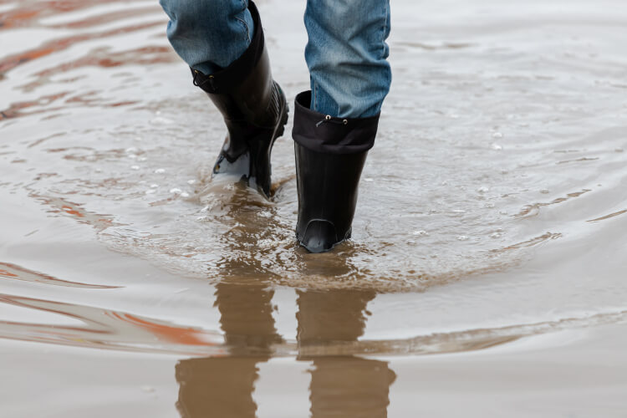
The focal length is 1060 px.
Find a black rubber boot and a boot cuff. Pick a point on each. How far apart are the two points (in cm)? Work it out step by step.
Black rubber boot: pixel (328, 173), depth: about 206.6 cm
Boot cuff: pixel (331, 129), depth: about 202.2 cm
Difference in the image plane: about 8.2 cm
Depth difference = 206.6 - 202.2 = 4.4 cm
Distance = sqrt(difference in the image plane^2 + depth difference^2) = sqrt(8.2^2 + 4.4^2) = 9.3 cm
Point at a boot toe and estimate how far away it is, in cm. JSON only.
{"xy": [319, 236], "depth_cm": 211.8}
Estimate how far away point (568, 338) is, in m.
1.816
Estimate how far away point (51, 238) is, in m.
2.199
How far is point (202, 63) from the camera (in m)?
2.198
